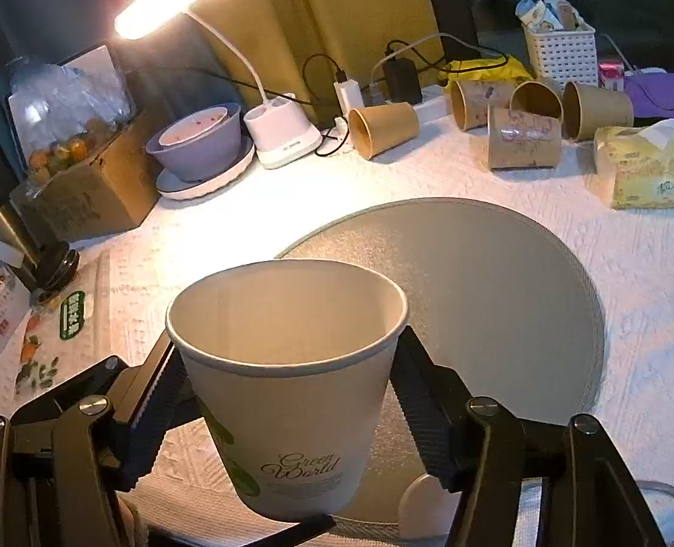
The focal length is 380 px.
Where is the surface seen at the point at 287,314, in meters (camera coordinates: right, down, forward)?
(-0.019, 0.016, 0.144)

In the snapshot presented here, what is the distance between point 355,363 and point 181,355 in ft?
0.15

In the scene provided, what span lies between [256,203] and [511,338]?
358 mm

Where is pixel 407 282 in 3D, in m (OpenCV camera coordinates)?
(0.060, 0.008, 0.315)

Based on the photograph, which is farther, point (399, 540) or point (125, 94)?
point (125, 94)

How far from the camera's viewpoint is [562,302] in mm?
255

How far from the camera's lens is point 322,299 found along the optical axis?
14.2 cm

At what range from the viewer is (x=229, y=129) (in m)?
0.52

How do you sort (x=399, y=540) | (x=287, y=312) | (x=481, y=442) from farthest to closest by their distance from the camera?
(x=399, y=540) → (x=287, y=312) → (x=481, y=442)

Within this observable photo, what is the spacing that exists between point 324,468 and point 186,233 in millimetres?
435

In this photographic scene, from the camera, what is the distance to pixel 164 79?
555 mm

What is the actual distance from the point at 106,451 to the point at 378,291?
9.7 centimetres

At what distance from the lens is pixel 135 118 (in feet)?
1.74

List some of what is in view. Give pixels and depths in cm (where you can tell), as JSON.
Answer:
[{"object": "white basket", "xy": [561, 51], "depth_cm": 37.7}, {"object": "round grey mat", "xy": [506, 285], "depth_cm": 28.3}, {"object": "plate", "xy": [187, 190], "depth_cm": 51.9}, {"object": "tissue box", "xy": [652, 167]}, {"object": "white paper cup", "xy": [293, 383], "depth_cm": 8.4}, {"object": "white tablecloth", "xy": [658, 322]}]

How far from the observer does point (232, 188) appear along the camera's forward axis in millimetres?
529

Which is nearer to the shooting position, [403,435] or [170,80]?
[403,435]

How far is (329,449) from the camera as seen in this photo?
102mm

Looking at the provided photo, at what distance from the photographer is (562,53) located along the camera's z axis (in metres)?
0.38
